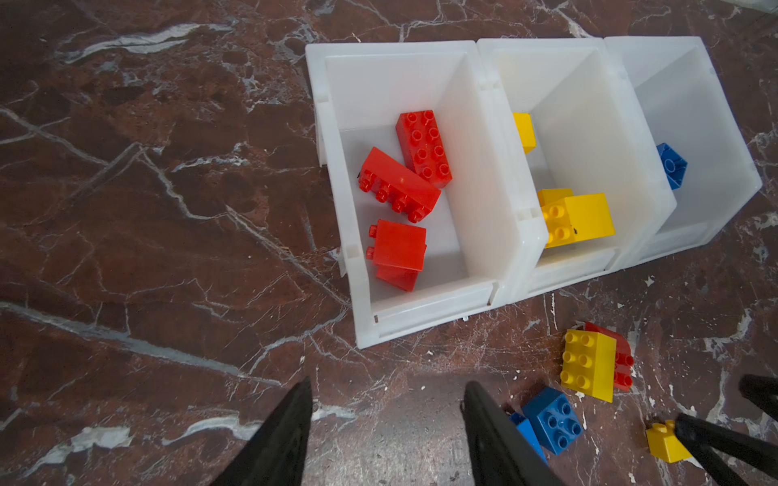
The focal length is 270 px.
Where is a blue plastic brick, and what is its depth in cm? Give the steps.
Position in the image: (549, 412)
Opposite edges: (535, 432), (572, 407)
Apparent size = sqrt((572 - 535)^2 + (432 - 407)^2) = 45 px
Real size ≈ 3.6 cm
Depth = focal length * real size / apparent size = 270 * 3.6 / 45 = 21.6 cm
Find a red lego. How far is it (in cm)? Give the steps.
Position in the image: (425, 157)
Opposite edges: (403, 156), (442, 145)
Apparent size = sqrt((442 - 403)^2 + (156 - 145)^2) = 41 px
Real size ≈ 3.6 cm
Depth = focal length * real size / apparent size = 270 * 3.6 / 41 = 23.7 cm
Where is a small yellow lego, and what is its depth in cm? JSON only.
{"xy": [590, 348], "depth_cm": 23.2}
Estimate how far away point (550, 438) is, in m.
0.217
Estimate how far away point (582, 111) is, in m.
0.243
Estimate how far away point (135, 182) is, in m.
0.206
